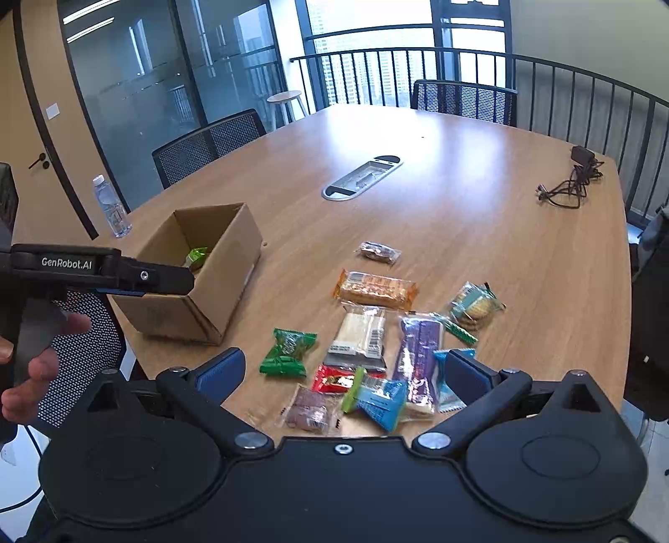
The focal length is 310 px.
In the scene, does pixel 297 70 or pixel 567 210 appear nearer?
pixel 567 210

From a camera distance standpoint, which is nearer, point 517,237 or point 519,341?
point 519,341

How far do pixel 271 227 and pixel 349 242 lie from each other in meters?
0.171

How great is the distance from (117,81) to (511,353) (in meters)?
2.437

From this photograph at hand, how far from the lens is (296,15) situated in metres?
2.036

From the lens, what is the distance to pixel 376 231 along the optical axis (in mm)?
534

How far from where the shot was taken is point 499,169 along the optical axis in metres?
0.652

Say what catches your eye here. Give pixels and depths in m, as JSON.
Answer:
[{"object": "maroon packet", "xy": [309, 409], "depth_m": 0.293}, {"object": "blue-and-green packet", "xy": [376, 396], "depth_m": 0.279}]

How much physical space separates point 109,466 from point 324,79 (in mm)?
2757

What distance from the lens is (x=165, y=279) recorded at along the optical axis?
0.609 ft

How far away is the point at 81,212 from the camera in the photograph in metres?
1.524

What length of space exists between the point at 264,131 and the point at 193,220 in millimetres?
804

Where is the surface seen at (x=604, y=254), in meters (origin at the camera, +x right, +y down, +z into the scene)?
(0.462, -0.039, 0.407)

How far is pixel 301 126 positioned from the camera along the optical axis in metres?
1.097

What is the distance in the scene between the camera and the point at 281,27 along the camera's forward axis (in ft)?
6.634

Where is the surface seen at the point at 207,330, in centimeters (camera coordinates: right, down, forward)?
(-17.1, 6.8, 36.6)

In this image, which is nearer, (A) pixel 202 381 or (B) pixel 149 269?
(A) pixel 202 381

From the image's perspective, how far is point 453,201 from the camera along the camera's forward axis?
1.882 ft
